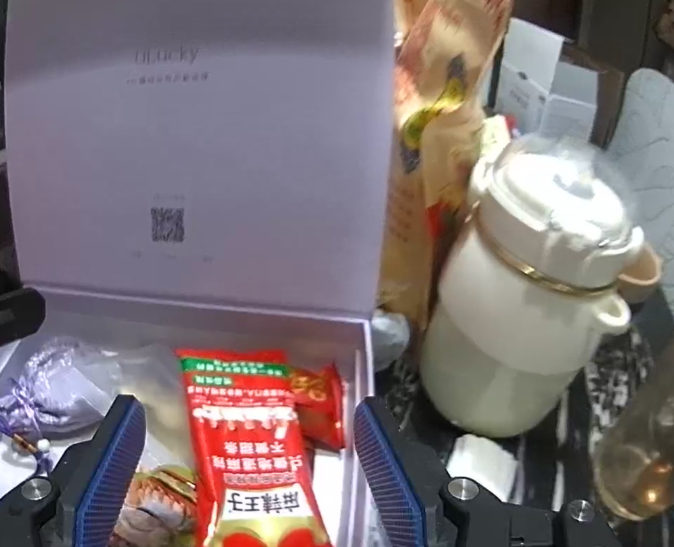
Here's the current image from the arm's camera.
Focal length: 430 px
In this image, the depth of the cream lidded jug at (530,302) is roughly 18 cm.
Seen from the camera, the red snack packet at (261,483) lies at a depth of 16 cm.
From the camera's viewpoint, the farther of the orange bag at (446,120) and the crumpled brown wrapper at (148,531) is the orange bag.
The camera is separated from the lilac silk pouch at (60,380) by 20 cm.
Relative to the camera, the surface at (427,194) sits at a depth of 20 cm.
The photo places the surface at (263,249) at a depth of 22 cm.
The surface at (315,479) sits 21 cm from the camera.
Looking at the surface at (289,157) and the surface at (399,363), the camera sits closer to the surface at (289,157).
